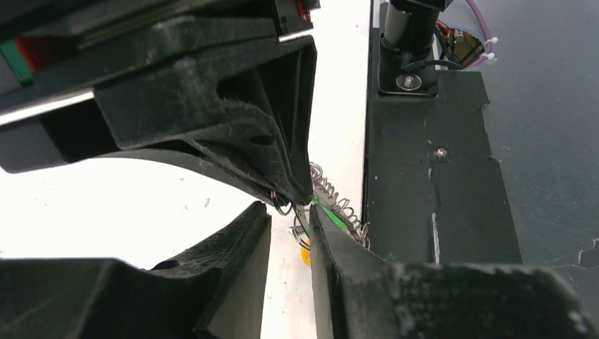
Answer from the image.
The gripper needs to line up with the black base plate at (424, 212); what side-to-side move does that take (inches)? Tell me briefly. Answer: Around 5 inches to the right.
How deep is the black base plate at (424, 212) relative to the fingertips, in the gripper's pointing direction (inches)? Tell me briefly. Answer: About 3 inches along the axis.
